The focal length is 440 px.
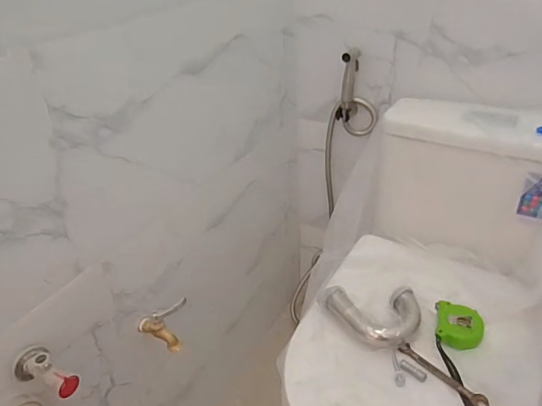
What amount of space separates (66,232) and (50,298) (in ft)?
0.29

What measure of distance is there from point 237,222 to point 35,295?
0.45 meters

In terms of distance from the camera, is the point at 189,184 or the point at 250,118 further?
the point at 250,118

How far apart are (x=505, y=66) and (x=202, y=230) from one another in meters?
0.62

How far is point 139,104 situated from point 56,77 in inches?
5.15

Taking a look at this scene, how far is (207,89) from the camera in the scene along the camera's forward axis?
75.3 cm

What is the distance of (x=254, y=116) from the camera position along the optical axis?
885mm

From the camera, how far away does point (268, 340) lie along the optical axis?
1132mm

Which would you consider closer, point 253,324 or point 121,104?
point 121,104

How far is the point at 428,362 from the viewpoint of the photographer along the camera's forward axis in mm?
624

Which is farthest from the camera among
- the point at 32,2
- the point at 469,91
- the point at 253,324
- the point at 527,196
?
the point at 253,324

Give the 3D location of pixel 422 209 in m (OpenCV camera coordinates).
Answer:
(0.277, 0.012, 0.806)

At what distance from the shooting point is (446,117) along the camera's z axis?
0.75 m

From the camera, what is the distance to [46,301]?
0.57 metres

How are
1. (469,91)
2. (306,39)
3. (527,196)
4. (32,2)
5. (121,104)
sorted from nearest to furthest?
(32,2), (121,104), (527,196), (469,91), (306,39)

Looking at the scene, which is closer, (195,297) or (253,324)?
(195,297)

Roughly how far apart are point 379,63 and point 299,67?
0.585 feet

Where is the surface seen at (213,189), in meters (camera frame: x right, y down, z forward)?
(-0.108, -0.025, 0.834)

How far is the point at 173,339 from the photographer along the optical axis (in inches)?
28.94

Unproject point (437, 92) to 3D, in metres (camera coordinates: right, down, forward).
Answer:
(0.324, -0.215, 0.858)

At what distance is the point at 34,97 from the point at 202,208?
0.37 m

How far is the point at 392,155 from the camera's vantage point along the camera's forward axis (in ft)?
2.64

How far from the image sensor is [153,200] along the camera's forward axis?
0.70 metres
